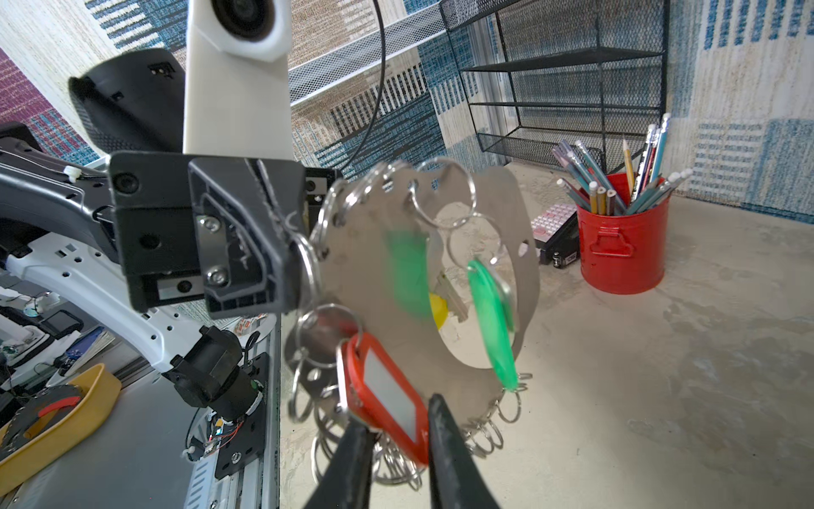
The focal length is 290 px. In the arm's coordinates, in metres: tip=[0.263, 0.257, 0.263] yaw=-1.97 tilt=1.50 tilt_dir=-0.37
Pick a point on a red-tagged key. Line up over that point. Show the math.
Red-tagged key: at (388, 404)
Where the gripper would land: below the image
Offset right in the image: about 0.003 m
Offset up in the image: about -0.006 m, after correcting for the viewing angle (in raw pixels, the point is above the landing spot)
Image right, in the arm's axes = (cos(yaw), sin(yaw)) = (cos(-1.97), sin(-1.97)) = (-0.389, -0.921)
Image up, in the arm's axes = (-sin(yaw), cos(yaw)) = (0.921, -0.389)
Move = offset right * image right + offset up * image up = 0.003 * (-0.389, -0.921) + (-0.006) * (0.921, -0.389) = (-0.007, 0.000) m
Goal = tip + move = (0.263, 0.257) + (-0.007, 0.000) = (0.256, 0.257) m
Distance to move = sqrt((-0.007)^2 + 0.000^2) = 0.007 m
Lined up before the move (within 0.02 m)? 0.007 < 0.02, so yes
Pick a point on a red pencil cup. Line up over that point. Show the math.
Red pencil cup: at (623, 242)
Where the gripper would land: below the image
Offset right in the image: about 0.209 m
Offset up in the image: about 0.224 m
Image right, in the arm's axes = (cos(yaw), sin(yaw)) = (cos(-1.97), sin(-1.97)) = (-0.389, -0.921)
Image up, in the arm's axes = (-sin(yaw), cos(yaw)) = (0.921, -0.389)
Move = offset right * image right + offset up * image up = 0.209 * (-0.389, -0.921) + 0.224 * (0.921, -0.389) = (0.125, -0.280) m
Goal = tip + move = (0.263, 0.257) + (0.125, -0.280) = (0.388, -0.023) m
Distance to move = sqrt(0.125^2 + (-0.280)^2) = 0.307 m
Lined up before the move (within 0.02 m)? 0.307 >= 0.02, so no
